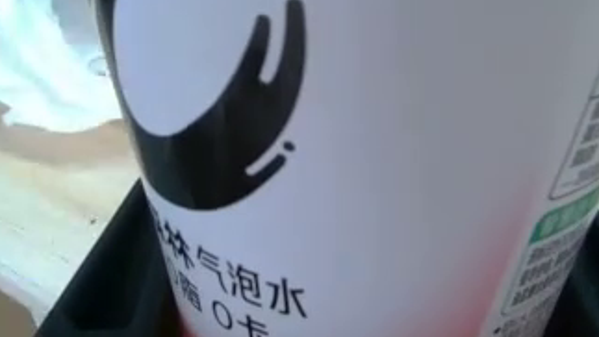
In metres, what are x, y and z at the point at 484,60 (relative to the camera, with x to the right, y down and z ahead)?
(0.017, -0.010, 0.054)

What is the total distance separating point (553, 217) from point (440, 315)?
1.7 cm

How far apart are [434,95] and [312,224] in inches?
0.75

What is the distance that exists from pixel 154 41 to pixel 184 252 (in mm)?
29

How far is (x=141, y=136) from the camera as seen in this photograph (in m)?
0.07

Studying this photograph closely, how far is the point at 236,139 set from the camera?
6.2cm

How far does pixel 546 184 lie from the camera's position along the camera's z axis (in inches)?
2.51

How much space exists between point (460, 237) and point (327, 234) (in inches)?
0.56

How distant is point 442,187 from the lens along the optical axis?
0.06 meters

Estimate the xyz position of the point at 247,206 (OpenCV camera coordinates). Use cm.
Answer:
(-0.5, 0.4, 6.6)

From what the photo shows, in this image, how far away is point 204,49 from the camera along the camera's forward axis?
0.191 feet

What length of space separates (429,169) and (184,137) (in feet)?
0.09

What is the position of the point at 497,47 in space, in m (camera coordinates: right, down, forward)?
(0.018, -0.011, 0.053)

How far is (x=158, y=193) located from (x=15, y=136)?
42.0 centimetres

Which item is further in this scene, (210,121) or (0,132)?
(0,132)

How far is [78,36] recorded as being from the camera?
0.55 meters

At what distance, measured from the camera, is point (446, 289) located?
0.07 meters

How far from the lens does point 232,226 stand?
0.225 feet

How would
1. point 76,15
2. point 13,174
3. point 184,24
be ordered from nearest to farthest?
point 184,24 < point 13,174 < point 76,15

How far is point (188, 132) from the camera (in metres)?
0.07

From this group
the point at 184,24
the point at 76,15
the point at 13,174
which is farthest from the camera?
the point at 76,15

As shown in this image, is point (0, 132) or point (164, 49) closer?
point (164, 49)

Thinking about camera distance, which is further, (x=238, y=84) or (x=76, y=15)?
(x=76, y=15)
